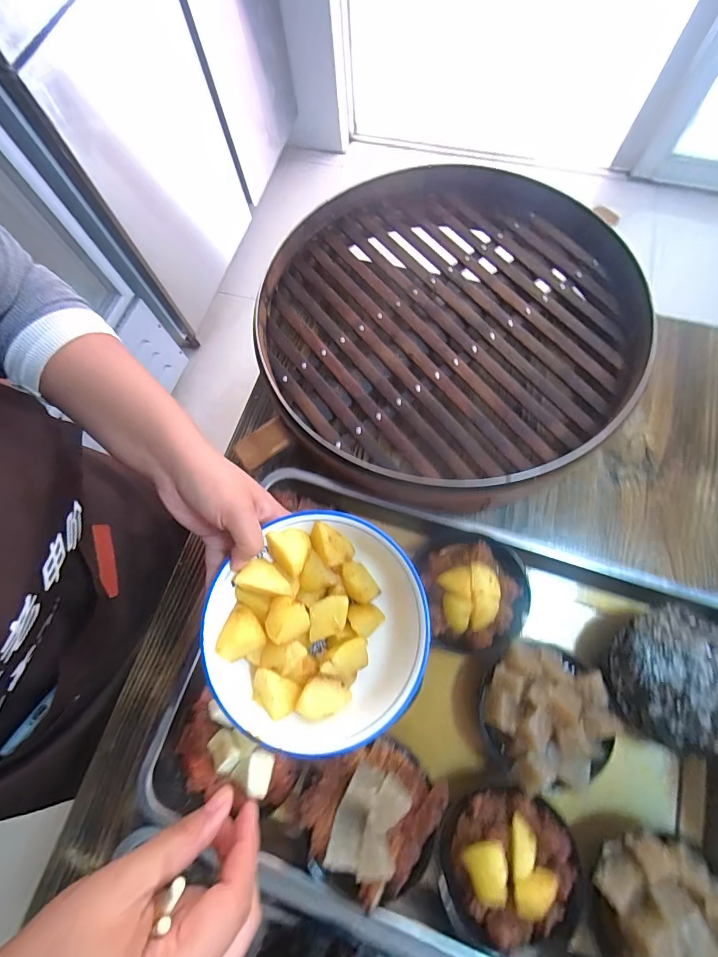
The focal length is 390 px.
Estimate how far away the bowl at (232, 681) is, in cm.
29.0
